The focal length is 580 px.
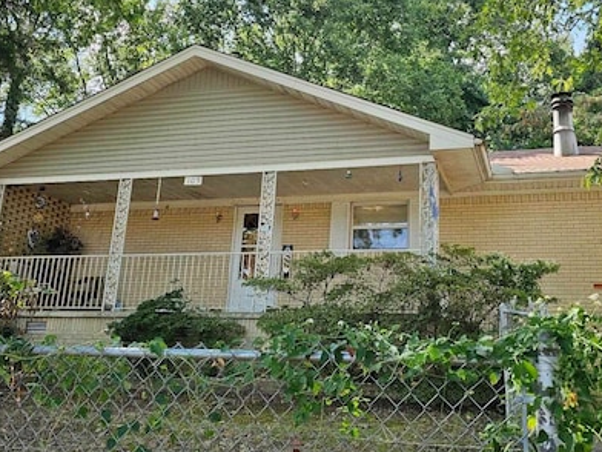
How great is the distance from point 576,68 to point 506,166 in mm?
3535

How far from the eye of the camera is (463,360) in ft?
6.11

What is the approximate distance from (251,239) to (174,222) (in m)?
1.84

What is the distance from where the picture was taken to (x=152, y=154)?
11.2m

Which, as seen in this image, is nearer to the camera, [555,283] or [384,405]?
[384,405]

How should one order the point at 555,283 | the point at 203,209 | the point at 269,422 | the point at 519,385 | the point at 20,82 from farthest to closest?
the point at 20,82 → the point at 203,209 → the point at 555,283 → the point at 269,422 → the point at 519,385

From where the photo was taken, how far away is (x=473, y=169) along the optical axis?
954 centimetres

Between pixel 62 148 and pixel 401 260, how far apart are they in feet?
24.7

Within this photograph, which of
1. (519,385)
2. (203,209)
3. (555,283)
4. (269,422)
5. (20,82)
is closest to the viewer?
(519,385)

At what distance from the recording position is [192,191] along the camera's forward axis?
40.8 ft

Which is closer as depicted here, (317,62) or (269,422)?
(269,422)

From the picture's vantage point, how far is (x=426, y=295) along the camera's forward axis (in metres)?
7.49

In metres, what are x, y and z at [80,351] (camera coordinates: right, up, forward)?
(-0.91, -0.52, 2.55)

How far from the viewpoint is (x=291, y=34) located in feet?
76.4

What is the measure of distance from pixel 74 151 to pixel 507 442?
11.3 m

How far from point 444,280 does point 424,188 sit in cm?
223

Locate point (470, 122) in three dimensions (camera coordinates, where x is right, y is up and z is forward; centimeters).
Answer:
(685, 418, 2265)

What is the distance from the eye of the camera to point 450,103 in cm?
2095

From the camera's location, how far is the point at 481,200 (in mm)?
10339

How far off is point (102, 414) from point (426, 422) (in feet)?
14.9

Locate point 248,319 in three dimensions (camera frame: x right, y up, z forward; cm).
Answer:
(-86, -154, 992)

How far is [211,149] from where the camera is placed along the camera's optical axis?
10800 mm

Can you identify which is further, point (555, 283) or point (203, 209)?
point (203, 209)
